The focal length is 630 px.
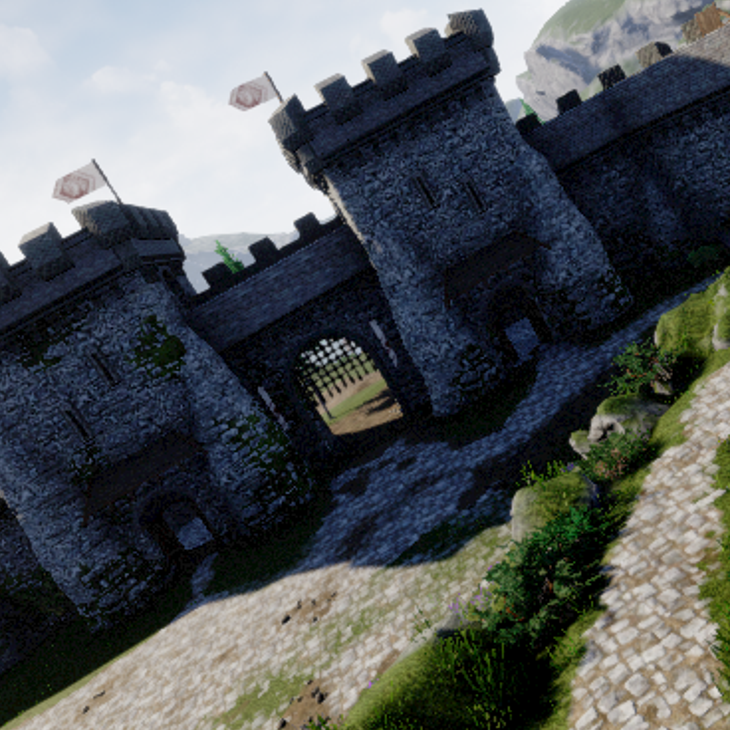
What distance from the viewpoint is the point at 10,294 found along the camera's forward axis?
100 ft

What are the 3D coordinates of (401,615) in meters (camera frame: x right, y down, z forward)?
(1.23, 7.18, 19.35)

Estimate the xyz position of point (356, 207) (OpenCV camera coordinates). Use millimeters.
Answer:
(-301, -7969, 31443)

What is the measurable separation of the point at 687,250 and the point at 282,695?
28.4m

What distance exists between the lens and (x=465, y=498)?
77.1 feet

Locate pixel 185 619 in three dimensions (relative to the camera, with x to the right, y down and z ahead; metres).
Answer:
(-7.00, 10.20, 28.73)

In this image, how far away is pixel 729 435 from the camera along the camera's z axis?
1319 cm

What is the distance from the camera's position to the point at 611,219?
34.1 m

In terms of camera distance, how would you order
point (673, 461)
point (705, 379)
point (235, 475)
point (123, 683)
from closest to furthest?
point (673, 461)
point (705, 379)
point (123, 683)
point (235, 475)

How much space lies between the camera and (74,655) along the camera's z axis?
108ft

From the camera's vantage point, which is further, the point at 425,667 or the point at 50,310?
the point at 50,310

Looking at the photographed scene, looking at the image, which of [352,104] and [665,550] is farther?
[352,104]

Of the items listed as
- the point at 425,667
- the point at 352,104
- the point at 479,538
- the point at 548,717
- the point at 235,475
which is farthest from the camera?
the point at 235,475

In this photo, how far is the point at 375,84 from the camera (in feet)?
97.3

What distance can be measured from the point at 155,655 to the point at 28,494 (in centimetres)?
1058

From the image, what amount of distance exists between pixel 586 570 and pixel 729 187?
2680 cm

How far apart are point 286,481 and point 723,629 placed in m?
25.9

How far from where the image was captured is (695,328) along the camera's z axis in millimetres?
19695

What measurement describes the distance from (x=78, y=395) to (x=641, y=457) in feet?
85.9

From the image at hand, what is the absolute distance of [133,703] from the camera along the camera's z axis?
2454 centimetres

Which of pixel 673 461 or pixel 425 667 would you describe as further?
pixel 673 461

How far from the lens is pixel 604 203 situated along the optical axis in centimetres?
3389

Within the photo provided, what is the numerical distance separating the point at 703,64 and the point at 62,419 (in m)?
34.7
